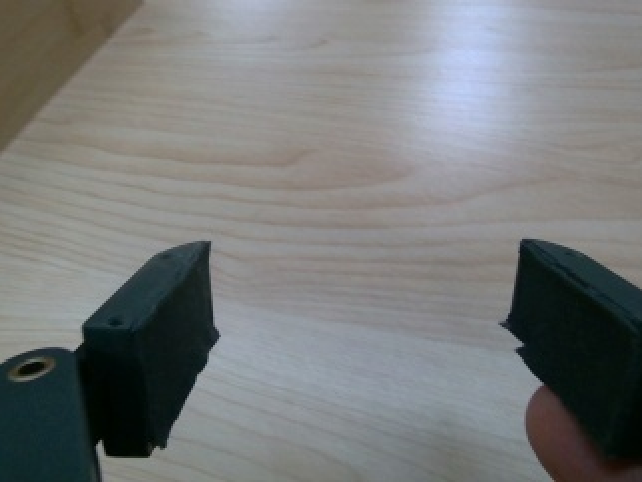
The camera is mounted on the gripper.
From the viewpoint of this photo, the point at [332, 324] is 161 millimeters away.
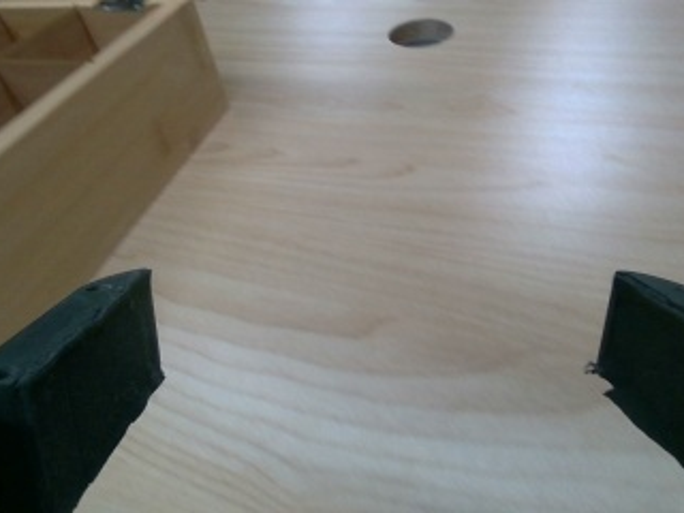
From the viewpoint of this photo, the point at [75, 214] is 218 millimeters away.
